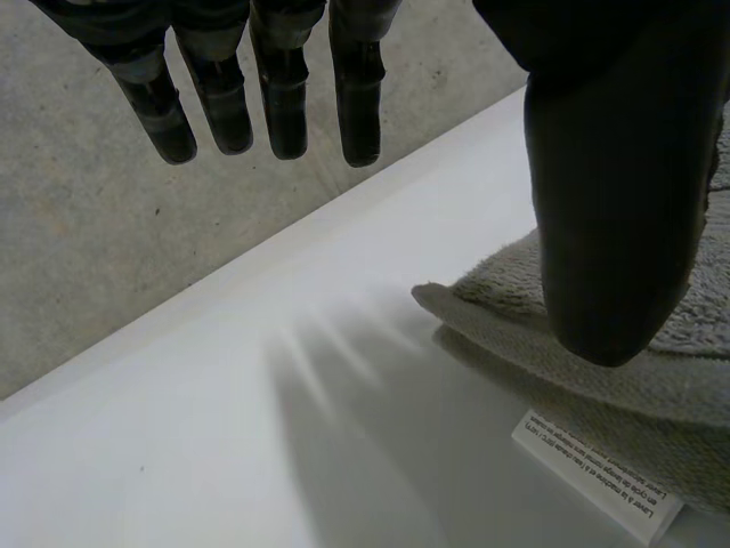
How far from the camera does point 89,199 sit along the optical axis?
522 mm

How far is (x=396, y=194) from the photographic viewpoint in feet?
1.512

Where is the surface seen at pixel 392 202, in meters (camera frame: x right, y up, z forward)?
(0.026, 0.073, 0.438)

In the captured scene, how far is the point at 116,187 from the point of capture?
1.734 feet

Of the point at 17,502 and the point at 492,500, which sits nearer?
the point at 492,500

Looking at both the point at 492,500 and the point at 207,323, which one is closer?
the point at 492,500

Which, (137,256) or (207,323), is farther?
(137,256)

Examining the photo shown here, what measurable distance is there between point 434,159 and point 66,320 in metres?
0.484

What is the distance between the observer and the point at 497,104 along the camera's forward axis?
649 millimetres

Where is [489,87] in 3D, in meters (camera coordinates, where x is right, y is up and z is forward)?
(0.184, 0.283, 0.661)

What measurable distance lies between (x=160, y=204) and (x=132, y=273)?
3.65 inches

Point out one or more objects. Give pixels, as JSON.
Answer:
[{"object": "small white label", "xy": [593, 473]}]

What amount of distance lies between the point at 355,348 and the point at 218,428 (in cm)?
7.9

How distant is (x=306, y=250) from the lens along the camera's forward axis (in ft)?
1.454

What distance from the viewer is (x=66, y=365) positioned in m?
0.528

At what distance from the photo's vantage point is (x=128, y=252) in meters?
0.549

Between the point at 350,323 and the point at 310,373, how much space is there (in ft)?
0.133

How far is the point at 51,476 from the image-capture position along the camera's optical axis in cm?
27.0
